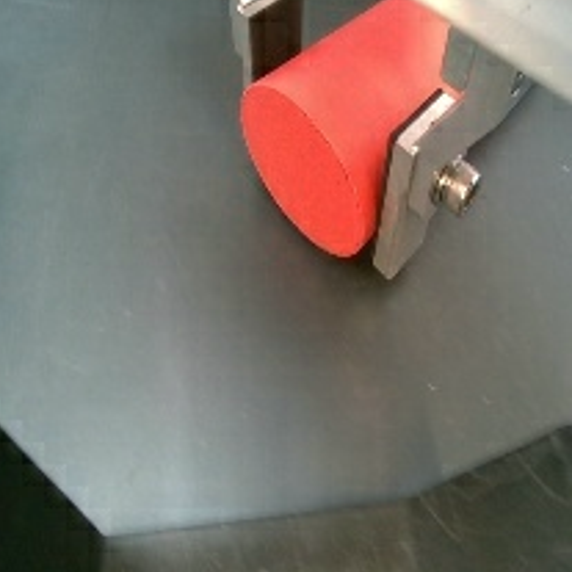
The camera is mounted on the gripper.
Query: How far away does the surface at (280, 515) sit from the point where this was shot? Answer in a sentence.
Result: The surface at (280, 515) lies at roughly 108 millimeters from the camera.
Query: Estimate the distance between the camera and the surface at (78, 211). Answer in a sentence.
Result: The surface at (78, 211) has a depth from the camera of 149 millimeters.
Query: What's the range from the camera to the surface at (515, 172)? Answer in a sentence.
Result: The camera is separated from the surface at (515, 172) by 169 millimeters.
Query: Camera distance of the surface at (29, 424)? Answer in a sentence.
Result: The picture puts the surface at (29, 424) at a depth of 116 millimeters.
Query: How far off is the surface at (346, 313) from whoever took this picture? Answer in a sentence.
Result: Along the camera's viewing axis, the surface at (346, 313) is 136 millimeters out.
